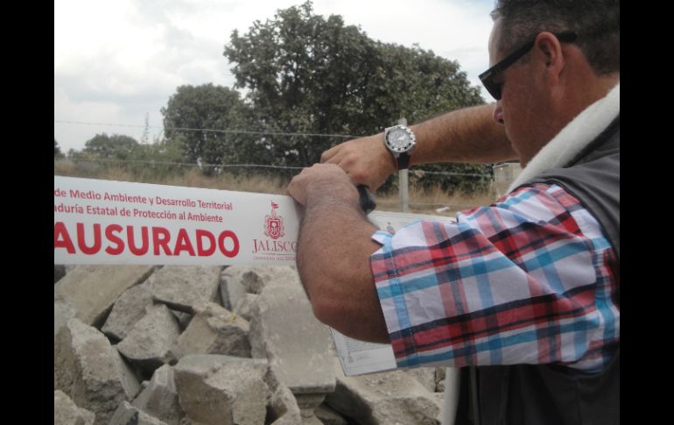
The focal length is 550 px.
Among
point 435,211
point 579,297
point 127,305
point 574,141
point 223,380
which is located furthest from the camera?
point 435,211

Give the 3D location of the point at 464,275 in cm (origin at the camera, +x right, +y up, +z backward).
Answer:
(26, -13, -109)

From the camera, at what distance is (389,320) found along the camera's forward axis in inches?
43.9

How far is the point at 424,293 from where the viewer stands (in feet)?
3.63

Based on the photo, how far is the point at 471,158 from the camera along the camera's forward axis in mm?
2271

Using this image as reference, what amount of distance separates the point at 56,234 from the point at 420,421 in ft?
8.52

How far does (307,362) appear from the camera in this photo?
137 inches

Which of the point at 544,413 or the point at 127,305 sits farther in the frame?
the point at 127,305

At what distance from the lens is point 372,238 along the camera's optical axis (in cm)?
122

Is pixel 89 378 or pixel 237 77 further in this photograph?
pixel 237 77

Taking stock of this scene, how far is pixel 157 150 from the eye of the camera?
7.61 meters

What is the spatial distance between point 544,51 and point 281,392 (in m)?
2.40

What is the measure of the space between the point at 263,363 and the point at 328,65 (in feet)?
27.7

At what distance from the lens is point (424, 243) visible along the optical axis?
113 cm

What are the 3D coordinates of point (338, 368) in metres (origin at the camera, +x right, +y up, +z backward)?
(0.01, -1.05, -3.66)

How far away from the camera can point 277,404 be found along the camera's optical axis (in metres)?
3.09

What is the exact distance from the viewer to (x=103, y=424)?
3.28 meters

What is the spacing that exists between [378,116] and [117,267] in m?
7.47

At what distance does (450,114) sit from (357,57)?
9265mm

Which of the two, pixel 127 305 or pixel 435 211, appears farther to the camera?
pixel 435 211

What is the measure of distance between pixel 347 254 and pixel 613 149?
2.09 feet

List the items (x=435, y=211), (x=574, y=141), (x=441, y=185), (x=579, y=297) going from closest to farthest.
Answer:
(x=579, y=297) → (x=574, y=141) → (x=435, y=211) → (x=441, y=185)

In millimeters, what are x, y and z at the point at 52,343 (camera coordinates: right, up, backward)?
(-603, -276, -1155)
